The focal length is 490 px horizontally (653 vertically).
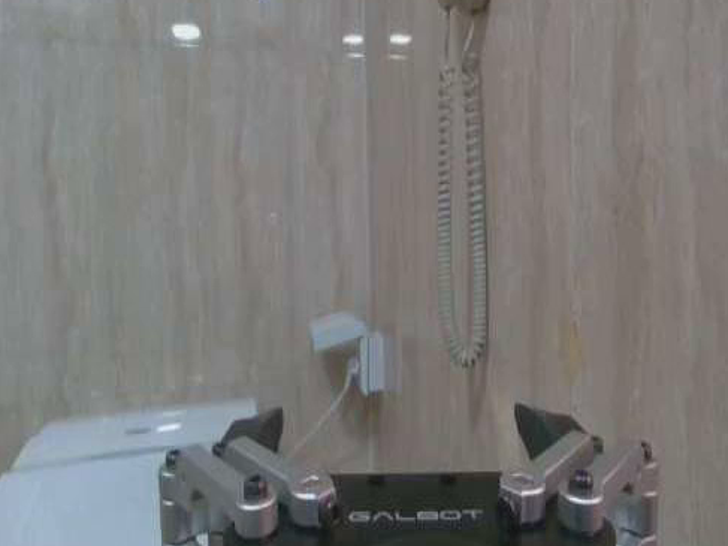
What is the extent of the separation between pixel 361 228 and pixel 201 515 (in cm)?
94.4

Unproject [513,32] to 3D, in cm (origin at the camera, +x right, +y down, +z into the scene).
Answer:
(13.3, -16.0, 42.6)

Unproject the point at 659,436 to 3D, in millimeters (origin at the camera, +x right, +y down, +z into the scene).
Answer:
(163, 67, 260)

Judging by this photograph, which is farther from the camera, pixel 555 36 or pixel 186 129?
pixel 186 129

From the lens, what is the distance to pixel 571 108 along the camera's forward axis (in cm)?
34.1

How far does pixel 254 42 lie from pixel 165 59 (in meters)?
0.184

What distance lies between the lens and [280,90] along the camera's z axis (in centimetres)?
105.6

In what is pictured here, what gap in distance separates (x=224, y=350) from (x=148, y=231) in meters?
0.243

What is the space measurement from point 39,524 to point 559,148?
743mm

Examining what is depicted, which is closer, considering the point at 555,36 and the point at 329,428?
the point at 555,36

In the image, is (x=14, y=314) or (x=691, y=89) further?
(x=14, y=314)

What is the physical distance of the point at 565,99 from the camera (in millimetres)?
347

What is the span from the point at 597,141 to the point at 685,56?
7.3 cm

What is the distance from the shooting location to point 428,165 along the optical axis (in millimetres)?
662

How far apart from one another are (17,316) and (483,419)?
0.952 m

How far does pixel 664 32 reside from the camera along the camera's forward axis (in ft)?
0.846

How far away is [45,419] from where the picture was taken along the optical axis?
993 millimetres

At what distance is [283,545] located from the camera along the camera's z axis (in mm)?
116

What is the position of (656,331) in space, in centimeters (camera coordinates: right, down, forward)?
(16.3, 2.4, 26.3)

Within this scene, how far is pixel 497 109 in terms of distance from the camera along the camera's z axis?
45.6 cm

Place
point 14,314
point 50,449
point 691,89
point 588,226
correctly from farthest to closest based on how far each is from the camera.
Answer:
1. point 14,314
2. point 50,449
3. point 588,226
4. point 691,89

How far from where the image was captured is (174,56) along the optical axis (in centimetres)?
102.2

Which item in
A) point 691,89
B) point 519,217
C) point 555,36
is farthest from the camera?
point 519,217
